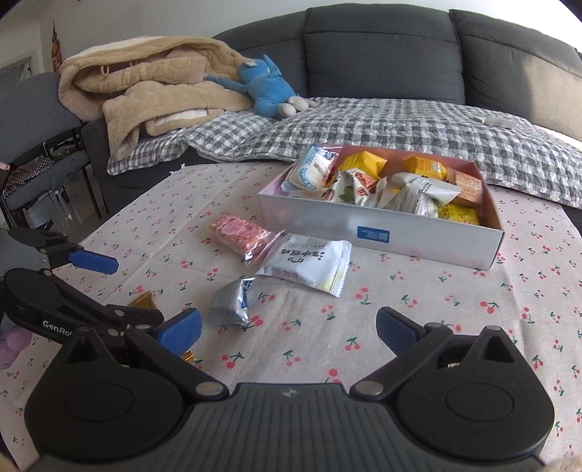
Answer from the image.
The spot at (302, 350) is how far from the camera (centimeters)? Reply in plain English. Somewhere near 17.8 cm.
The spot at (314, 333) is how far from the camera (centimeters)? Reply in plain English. Somewhere near 19.0 cm.
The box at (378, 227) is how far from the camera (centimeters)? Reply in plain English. Somewhere near 24.0 cm.
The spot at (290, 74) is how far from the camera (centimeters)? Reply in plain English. Somewhere near 86.2 cm.
